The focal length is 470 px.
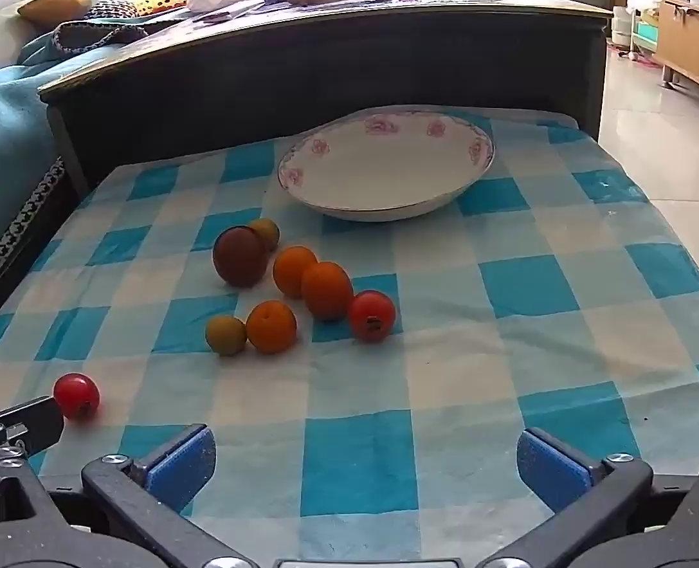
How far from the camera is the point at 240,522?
0.660 feet

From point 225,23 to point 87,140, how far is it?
22.9 centimetres

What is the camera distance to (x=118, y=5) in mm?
1152

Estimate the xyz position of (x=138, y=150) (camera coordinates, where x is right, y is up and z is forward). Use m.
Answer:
(-0.254, 0.164, 0.521)

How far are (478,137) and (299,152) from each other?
0.529ft

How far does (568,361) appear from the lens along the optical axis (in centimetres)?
24.1

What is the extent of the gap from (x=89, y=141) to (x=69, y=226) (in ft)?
0.41

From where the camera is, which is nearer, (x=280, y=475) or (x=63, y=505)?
(x=63, y=505)

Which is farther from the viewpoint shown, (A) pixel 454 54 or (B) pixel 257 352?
(A) pixel 454 54

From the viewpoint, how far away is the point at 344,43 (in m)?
0.43

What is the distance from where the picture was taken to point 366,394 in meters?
0.25

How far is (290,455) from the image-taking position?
0.23 metres

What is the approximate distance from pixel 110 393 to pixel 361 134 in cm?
32.8

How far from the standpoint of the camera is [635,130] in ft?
3.89

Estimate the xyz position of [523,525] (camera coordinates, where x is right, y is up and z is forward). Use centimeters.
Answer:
(7.5, -10.4, 17.9)

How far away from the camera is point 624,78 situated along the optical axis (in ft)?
5.33

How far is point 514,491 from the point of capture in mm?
193

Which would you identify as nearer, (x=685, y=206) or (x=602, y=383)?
(x=602, y=383)

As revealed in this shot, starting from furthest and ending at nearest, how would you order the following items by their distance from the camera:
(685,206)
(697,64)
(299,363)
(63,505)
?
1. (697,64)
2. (685,206)
3. (299,363)
4. (63,505)

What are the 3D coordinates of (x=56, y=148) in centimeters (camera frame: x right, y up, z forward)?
(-37.2, 17.7, 50.6)

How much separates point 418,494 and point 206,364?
0.15 m

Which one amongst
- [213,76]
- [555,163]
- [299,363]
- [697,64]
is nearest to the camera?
[299,363]

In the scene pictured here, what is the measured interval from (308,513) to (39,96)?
547 mm
